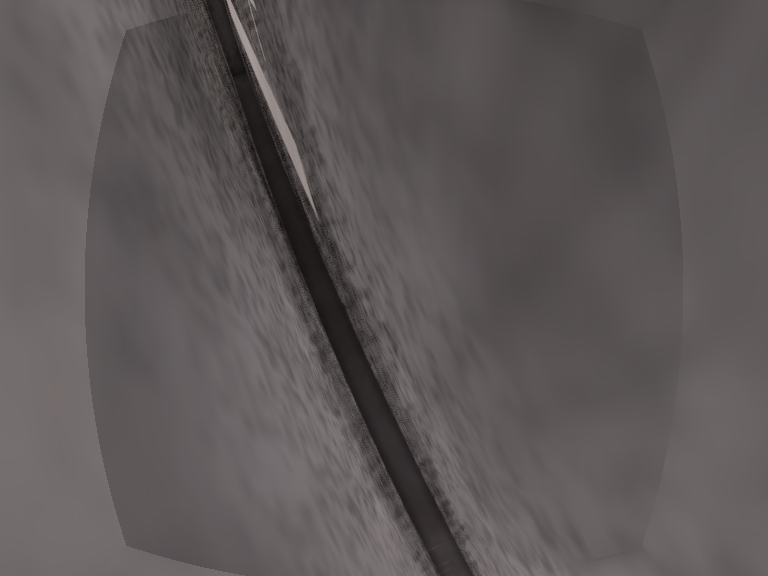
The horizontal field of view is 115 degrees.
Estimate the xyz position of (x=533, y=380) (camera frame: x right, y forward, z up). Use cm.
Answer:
(6.3, 14.9, -3.9)

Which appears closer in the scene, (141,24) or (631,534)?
(631,534)

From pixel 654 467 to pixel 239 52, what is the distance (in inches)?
148.50

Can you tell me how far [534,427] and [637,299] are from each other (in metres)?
0.111

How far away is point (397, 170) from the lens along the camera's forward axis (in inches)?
8.28

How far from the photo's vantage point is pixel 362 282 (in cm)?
62.8

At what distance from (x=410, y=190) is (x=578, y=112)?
0.138m

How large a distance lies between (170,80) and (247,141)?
145.4 centimetres

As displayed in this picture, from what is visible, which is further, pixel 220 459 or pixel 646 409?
pixel 220 459

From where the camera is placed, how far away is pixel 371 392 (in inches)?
71.70

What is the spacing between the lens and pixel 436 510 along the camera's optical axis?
1567 millimetres

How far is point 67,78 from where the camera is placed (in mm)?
110

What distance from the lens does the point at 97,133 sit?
0.446 feet

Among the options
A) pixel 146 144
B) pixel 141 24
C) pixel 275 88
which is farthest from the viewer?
pixel 275 88

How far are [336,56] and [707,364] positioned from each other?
0.841 ft

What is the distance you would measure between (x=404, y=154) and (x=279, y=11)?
312mm

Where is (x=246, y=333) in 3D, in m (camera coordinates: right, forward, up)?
(-0.117, 0.309, -0.039)

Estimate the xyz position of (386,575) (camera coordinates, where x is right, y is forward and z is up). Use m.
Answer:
(0.003, 0.361, -0.339)

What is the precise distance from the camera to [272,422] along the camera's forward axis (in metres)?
0.265

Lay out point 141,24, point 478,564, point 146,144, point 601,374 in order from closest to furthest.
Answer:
1. point 601,374
2. point 146,144
3. point 141,24
4. point 478,564

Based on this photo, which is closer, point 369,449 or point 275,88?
point 275,88

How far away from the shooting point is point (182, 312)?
0.604 feet

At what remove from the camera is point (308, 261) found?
2138mm
